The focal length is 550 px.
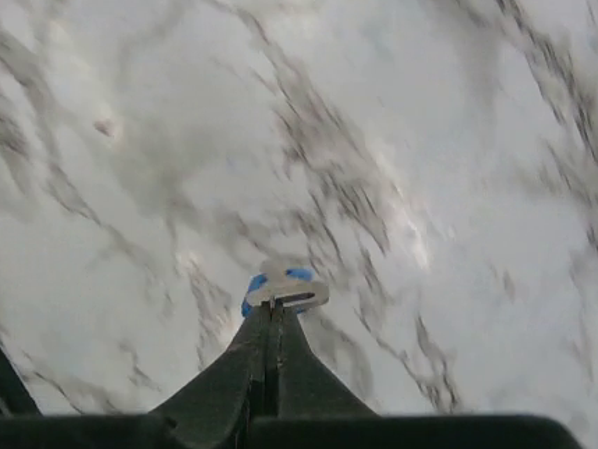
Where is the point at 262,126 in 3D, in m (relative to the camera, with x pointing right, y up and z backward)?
(-0.018, 0.048, -0.272)

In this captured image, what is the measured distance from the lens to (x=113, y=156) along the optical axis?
0.275 metres

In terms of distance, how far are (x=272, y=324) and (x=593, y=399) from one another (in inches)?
9.60

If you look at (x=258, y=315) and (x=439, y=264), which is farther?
(x=439, y=264)

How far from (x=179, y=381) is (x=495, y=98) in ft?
0.718

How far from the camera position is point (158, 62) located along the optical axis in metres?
0.268

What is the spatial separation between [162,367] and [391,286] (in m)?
0.129

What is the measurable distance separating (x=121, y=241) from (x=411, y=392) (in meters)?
0.173

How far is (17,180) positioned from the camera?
10.90 inches

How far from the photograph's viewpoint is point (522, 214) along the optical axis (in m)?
0.278

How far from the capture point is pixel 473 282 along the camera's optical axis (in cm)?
28.3

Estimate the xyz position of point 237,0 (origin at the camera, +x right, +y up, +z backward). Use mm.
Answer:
(-29, 107, -264)

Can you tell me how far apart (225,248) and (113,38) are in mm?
116

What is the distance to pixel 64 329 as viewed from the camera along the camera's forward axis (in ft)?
0.945

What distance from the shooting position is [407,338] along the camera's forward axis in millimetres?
288

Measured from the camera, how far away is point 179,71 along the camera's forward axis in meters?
0.269

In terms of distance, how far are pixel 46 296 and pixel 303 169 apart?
150 millimetres

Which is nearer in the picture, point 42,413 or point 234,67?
point 234,67

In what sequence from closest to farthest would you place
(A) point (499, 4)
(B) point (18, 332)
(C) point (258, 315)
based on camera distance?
(C) point (258, 315)
(A) point (499, 4)
(B) point (18, 332)

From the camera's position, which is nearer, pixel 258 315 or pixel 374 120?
pixel 258 315

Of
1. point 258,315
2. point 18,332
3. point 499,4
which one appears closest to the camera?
point 258,315

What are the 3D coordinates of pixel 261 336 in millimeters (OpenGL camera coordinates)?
(-8, -24, -118)

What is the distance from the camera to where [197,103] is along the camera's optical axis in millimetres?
271
